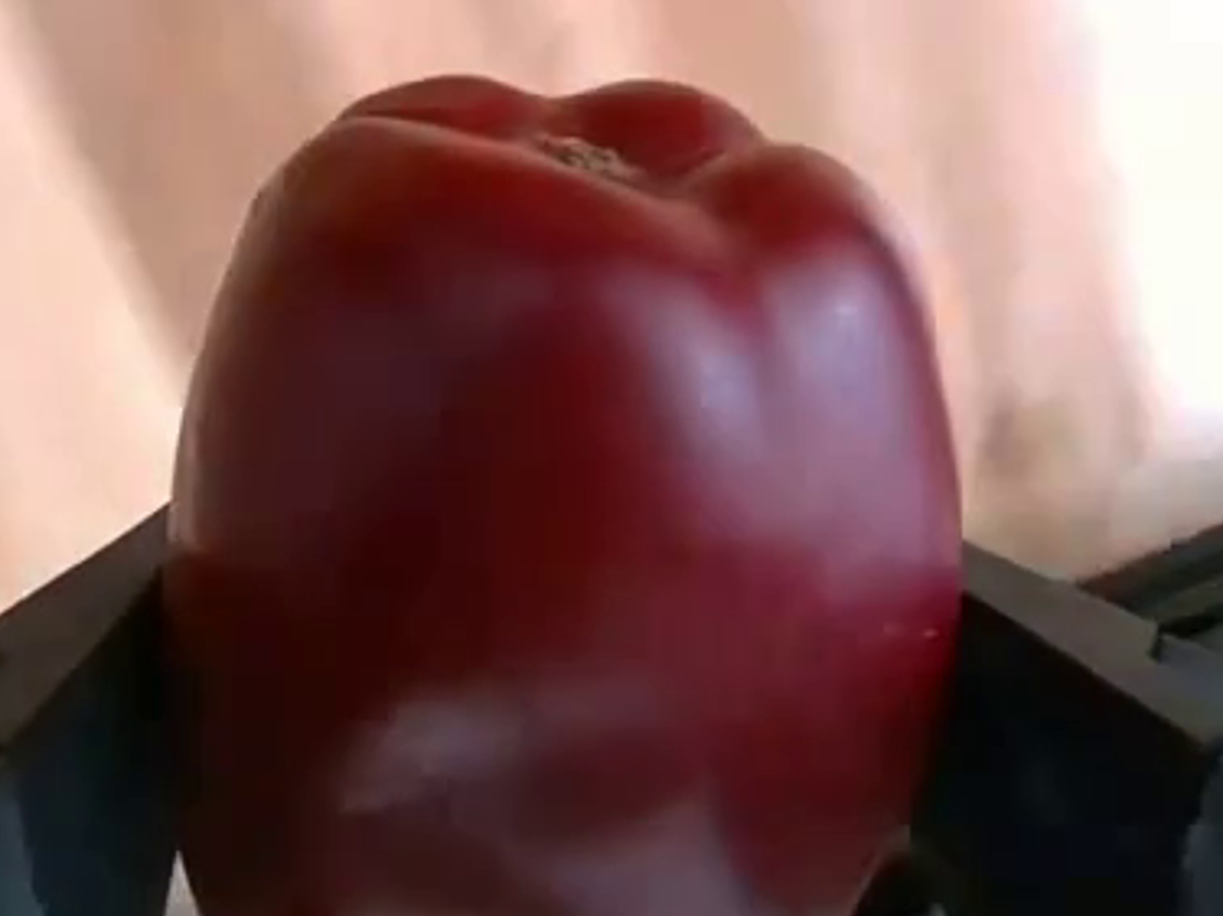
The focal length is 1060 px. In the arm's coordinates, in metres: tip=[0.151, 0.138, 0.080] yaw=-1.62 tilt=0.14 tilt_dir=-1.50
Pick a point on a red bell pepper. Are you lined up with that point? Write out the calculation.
Red bell pepper: pixel (565, 575)
Where the gripper would land: (560, 553)
Error right in the image ≈ -0.009 m
Error up in the image ≈ 0.020 m (measured parallel to the ground, though from here the point appears below the landing spot)
Image right, in the arm's axes = (cos(yaw), sin(yaw)) = (cos(-1.62), sin(-1.62)) = (-0.049, -0.999)
Image up, in the arm's axes = (-sin(yaw), cos(yaw)) = (0.999, -0.049)
Move = error right × image right + error up × image up = -0.009 × (-0.049, -0.999) + 0.020 × (0.999, -0.049) = (0.020, 0.008) m
Target = tip + move = (0.151, 0.138) + (0.020, 0.008) = (0.171, 0.146) m
Distance to move = √(0.020² + 0.008²) = 0.022 m
Lined up (within 0.02 m)? 0.022 ≥ 0.02, so no
